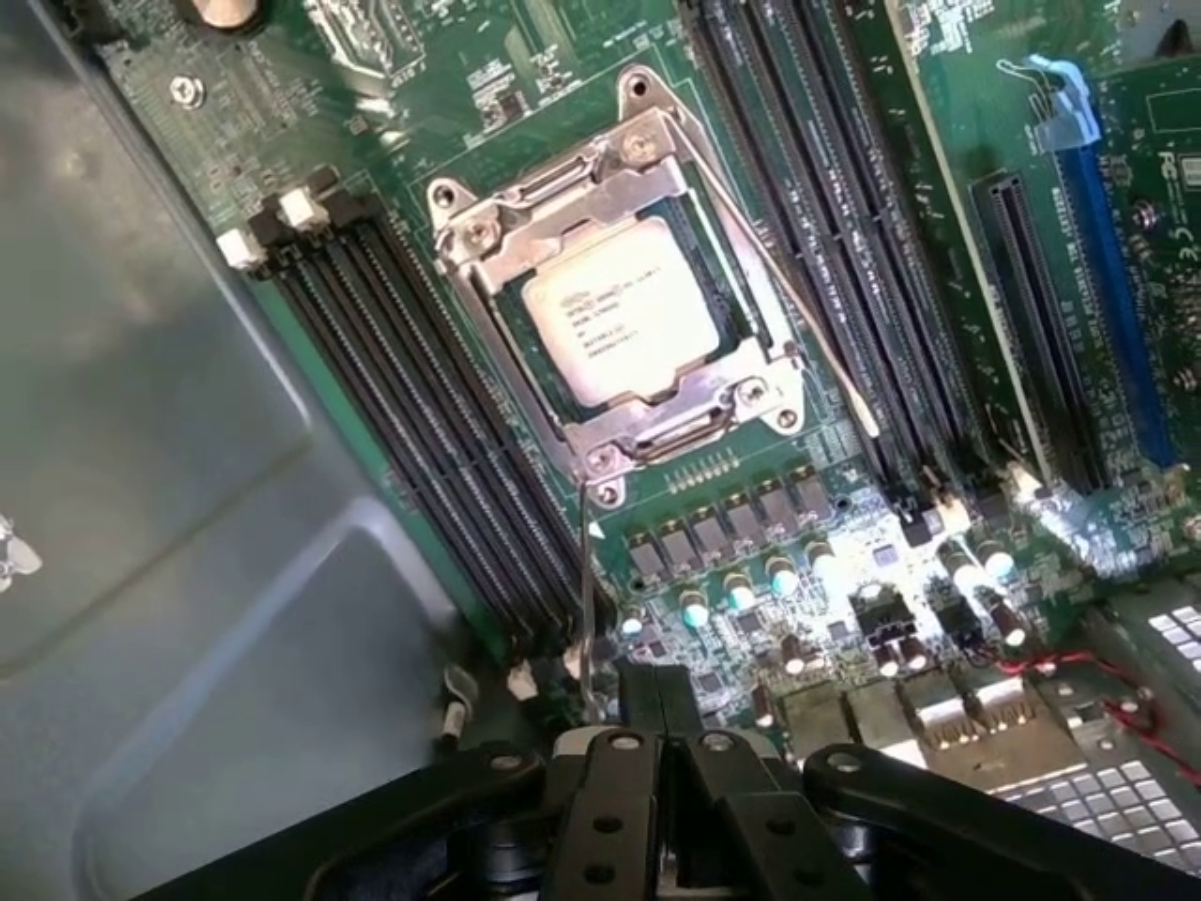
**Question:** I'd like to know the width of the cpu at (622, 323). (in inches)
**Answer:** About 1.7 in.

